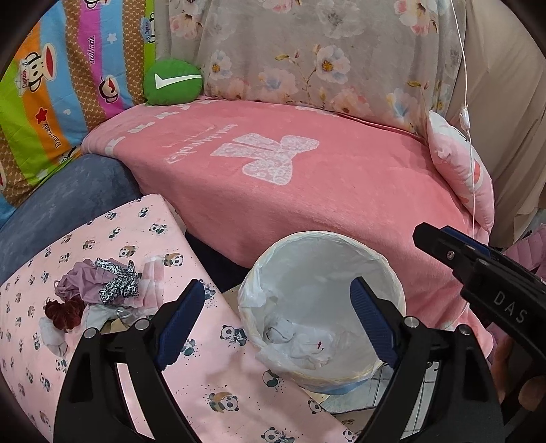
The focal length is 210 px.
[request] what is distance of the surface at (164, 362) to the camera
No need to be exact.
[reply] Approximately 0.06m
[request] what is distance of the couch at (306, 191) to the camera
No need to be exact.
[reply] Approximately 0.40m
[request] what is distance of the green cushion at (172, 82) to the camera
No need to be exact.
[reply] Approximately 0.83m
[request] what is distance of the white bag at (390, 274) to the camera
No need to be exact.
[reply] Approximately 0.30m
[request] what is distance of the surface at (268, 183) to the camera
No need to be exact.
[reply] Approximately 0.40m
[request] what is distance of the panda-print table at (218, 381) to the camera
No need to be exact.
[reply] Approximately 0.19m
